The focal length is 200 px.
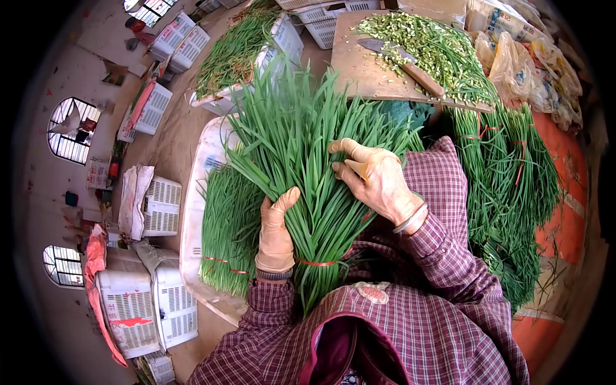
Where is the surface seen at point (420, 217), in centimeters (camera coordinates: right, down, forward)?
(14.0, 3.1, 23.1)

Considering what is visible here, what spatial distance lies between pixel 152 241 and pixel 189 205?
854mm

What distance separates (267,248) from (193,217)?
1.760ft

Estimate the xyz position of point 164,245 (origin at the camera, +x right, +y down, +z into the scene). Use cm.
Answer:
(-111.0, 39.0, 113.1)

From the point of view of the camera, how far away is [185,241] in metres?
0.626

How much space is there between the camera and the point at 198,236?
26.74 inches

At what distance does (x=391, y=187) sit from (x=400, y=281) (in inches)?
8.17

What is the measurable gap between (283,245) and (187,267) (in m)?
0.565

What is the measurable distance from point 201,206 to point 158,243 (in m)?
0.855

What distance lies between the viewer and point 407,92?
0.368 meters

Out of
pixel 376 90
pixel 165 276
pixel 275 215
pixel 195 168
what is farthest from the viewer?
pixel 165 276

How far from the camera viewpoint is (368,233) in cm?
43.9

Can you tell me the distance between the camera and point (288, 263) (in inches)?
12.39

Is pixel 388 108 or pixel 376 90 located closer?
pixel 376 90

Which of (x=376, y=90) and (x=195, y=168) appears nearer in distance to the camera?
(x=376, y=90)

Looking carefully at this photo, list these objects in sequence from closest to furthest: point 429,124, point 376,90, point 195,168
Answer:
point 376,90
point 429,124
point 195,168

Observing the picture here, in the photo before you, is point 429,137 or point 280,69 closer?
point 429,137

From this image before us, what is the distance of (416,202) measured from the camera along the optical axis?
0.785 ft

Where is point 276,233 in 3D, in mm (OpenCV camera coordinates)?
(-57, 62, 301)

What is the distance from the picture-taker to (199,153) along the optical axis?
0.672m

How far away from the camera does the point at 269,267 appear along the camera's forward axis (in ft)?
0.971

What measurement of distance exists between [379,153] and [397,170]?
0.035m

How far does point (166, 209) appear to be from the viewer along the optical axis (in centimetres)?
107.8
